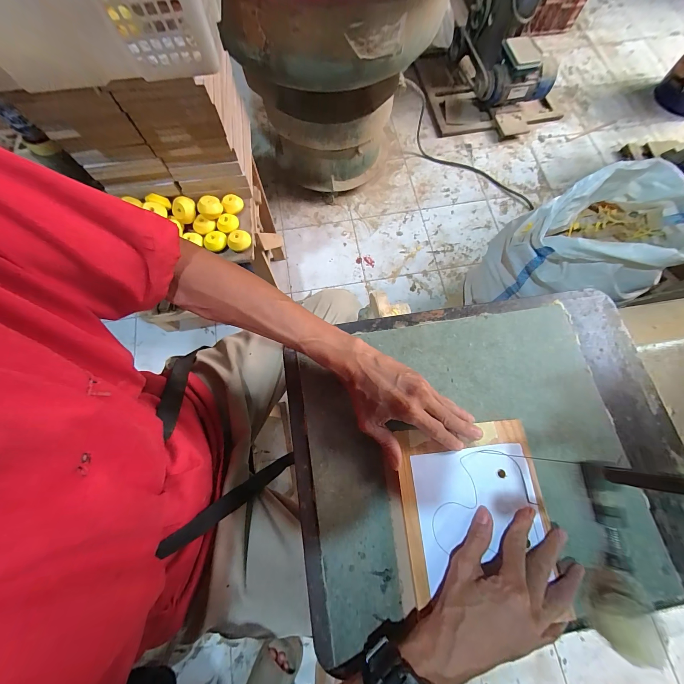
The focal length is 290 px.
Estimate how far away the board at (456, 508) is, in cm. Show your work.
Edges: (417, 430), (418, 609)
Physical span ~ 19.5 cm
Span in pixels = sqrt((418 - 417)**2 + (609 - 430)**2) = 179 px
Distance = focal length * physical span / span in pixels = 290 * 19.5 / 179 = 31.6 cm
